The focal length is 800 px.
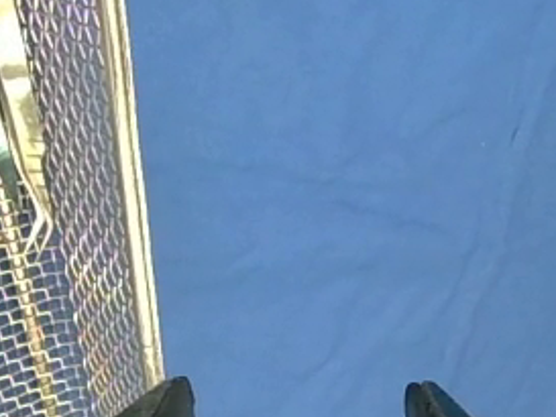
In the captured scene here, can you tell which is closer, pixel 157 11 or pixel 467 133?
pixel 157 11

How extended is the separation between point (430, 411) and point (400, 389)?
322 millimetres

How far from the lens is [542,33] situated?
40.5 cm

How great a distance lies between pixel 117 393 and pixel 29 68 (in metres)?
0.110

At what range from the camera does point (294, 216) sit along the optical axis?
35.0 cm

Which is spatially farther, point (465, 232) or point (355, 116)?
point (465, 232)

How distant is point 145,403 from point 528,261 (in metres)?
0.375

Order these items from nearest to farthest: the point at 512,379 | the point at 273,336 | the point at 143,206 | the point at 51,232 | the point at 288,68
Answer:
the point at 143,206
the point at 51,232
the point at 288,68
the point at 273,336
the point at 512,379

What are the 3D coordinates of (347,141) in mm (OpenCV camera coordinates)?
(31, -29, 354)

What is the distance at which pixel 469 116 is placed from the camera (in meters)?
0.393

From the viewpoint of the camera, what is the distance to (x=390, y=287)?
1.310 ft

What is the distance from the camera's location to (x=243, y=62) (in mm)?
312

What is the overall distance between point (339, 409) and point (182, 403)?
288 millimetres

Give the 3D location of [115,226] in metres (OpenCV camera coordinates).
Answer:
(-0.047, 0.006, 0.237)

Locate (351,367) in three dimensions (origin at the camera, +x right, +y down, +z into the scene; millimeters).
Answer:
(38, 81, 402)

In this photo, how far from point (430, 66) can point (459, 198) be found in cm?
7.5

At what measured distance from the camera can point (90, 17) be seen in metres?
0.214

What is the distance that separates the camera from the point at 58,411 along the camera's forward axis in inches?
12.14

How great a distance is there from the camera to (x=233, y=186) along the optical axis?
32.7 centimetres

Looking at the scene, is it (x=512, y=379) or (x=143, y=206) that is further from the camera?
(x=512, y=379)

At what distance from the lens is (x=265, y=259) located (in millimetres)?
348

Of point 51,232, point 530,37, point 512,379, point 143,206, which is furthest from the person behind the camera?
point 512,379

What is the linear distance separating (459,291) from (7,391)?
0.799 ft
